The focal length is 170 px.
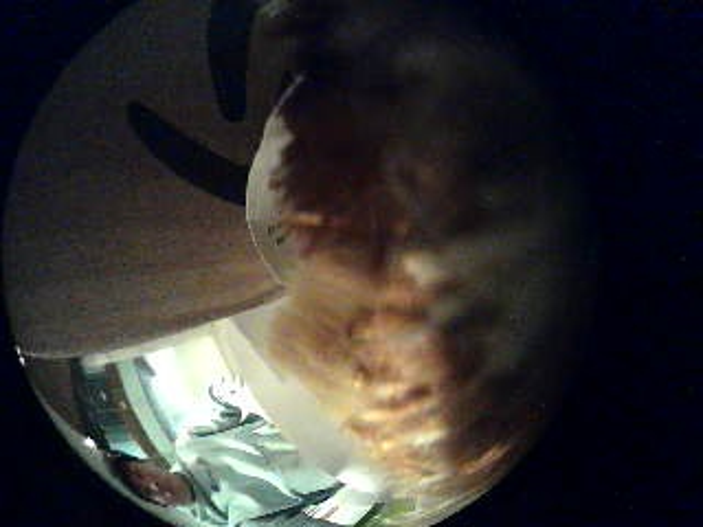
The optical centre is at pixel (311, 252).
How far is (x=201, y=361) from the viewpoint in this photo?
1.994 metres

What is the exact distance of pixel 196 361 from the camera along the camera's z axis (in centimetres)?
195.5

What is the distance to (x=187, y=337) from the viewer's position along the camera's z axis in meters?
1.988
